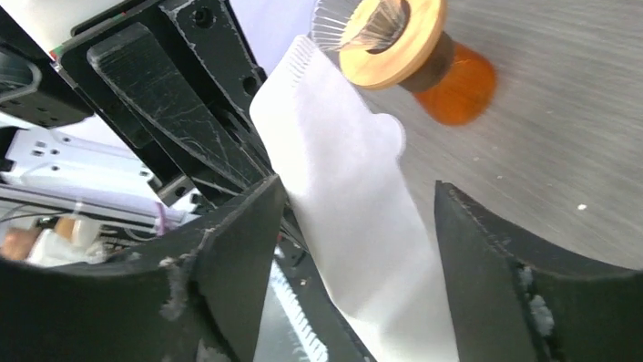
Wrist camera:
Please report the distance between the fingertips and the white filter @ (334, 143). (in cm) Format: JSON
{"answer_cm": 2.5}
